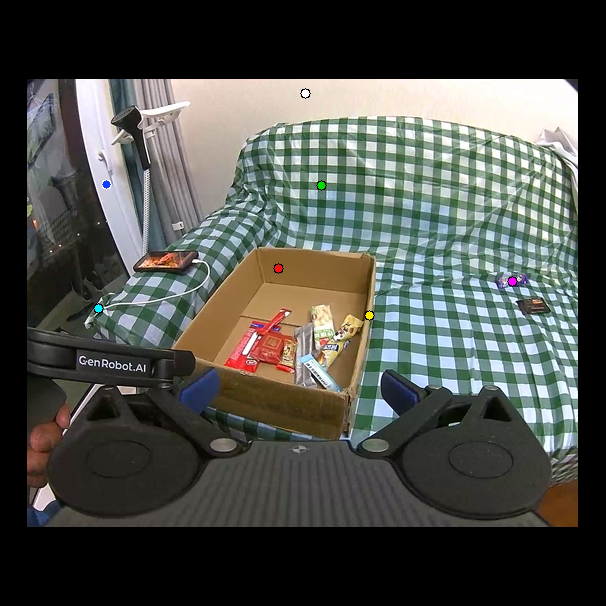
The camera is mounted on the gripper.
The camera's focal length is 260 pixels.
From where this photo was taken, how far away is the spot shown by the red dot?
0.626 meters
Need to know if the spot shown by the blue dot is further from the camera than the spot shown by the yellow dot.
yes
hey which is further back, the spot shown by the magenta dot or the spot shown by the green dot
the spot shown by the green dot
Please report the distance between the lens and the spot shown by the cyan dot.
0.403 meters
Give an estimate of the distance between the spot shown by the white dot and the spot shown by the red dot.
0.700 meters
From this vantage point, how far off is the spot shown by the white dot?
0.698 meters
